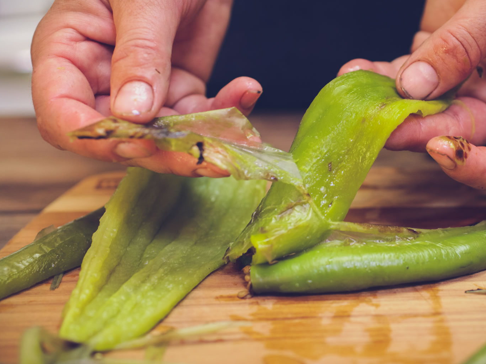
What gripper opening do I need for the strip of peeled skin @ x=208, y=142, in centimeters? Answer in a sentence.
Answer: The breadth of the strip of peeled skin @ x=208, y=142 is about 2.1 centimeters.
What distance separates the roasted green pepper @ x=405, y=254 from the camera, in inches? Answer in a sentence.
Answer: The roasted green pepper @ x=405, y=254 has a depth from the camera of 9.1 inches.
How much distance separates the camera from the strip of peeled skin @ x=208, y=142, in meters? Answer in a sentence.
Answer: The camera is separated from the strip of peeled skin @ x=208, y=142 by 0.220 meters.
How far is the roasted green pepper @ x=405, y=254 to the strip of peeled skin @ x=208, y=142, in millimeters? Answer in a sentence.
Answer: As the crow flies, the roasted green pepper @ x=405, y=254 to the strip of peeled skin @ x=208, y=142 is 89 millimeters.
